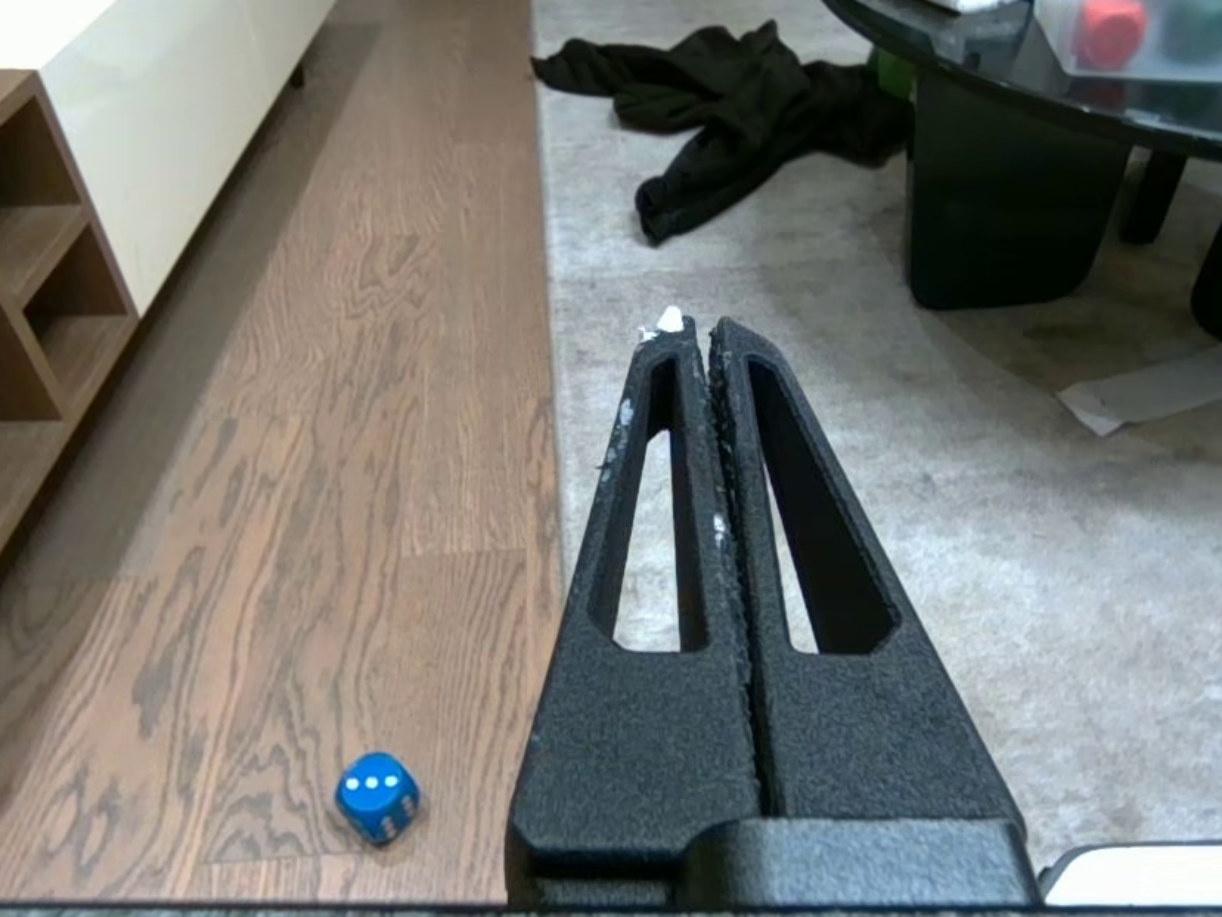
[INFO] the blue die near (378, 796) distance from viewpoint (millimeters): 720
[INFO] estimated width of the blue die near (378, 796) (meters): 0.07
